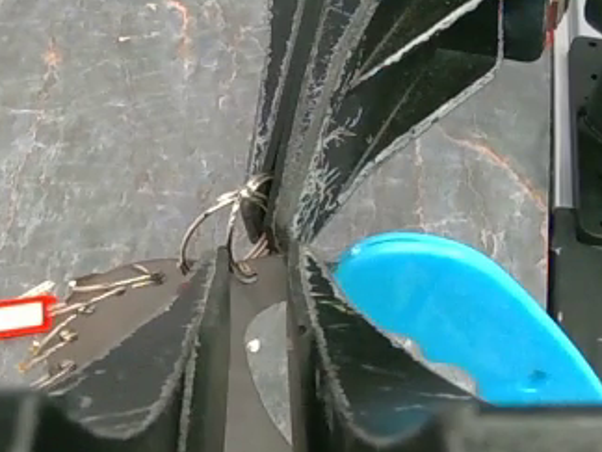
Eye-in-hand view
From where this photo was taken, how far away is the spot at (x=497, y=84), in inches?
20.9 in
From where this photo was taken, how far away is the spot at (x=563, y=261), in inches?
17.0 in
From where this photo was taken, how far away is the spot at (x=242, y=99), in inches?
20.1 in
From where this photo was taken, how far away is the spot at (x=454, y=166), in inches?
18.8 in
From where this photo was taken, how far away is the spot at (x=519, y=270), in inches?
16.8 in
